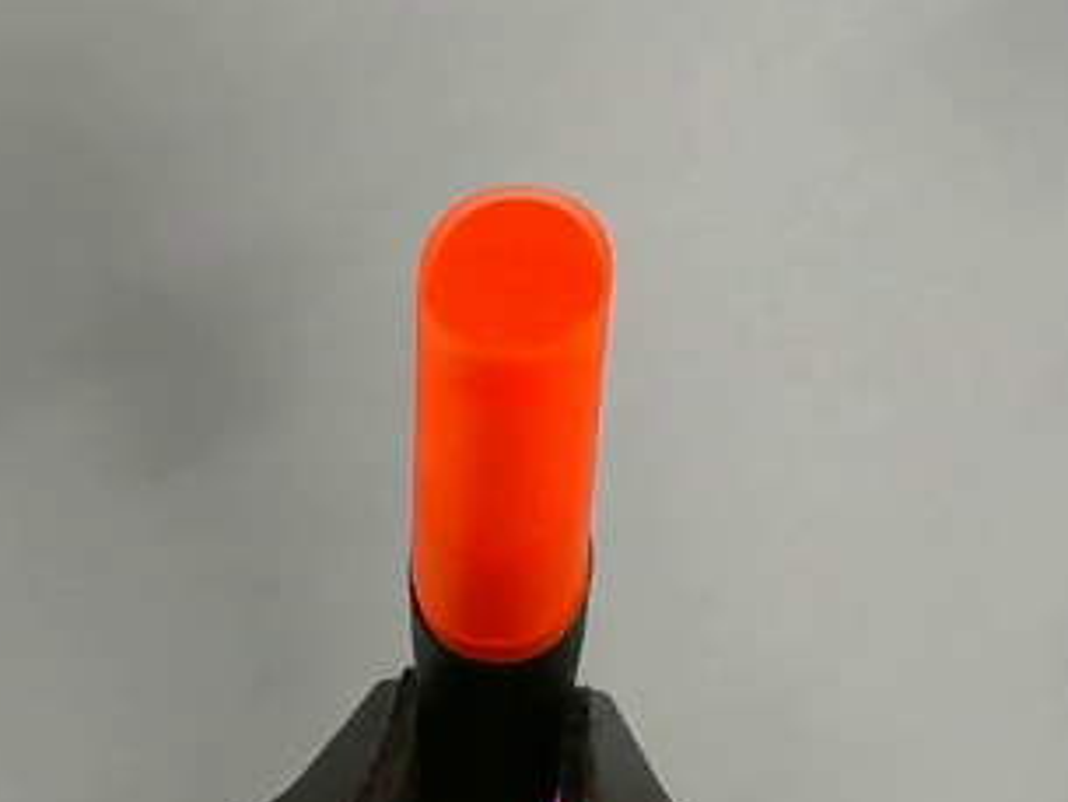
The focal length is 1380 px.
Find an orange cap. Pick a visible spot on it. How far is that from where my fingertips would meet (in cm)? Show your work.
Where the fingertips would meet: at (500, 718), depth ≈ 14.9 cm
Orange cap: at (516, 267), depth ≈ 10.9 cm
Forward = object depth - fingertip depth = 10.9 - 14.9 = -4.0 cm
Right of the fingertips ≈ 0.3 cm
Down from the fingertips ≈ -4.0 cm
Straight-line distance = sqrt(forward^2 + right^2 + down^2) = sqrt((-4.0)^2 + 0.3^2 + (-4.0)^2) = 5.7 cm
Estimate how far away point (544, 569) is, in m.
0.12
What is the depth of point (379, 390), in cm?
31.2
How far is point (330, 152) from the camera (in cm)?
30.0
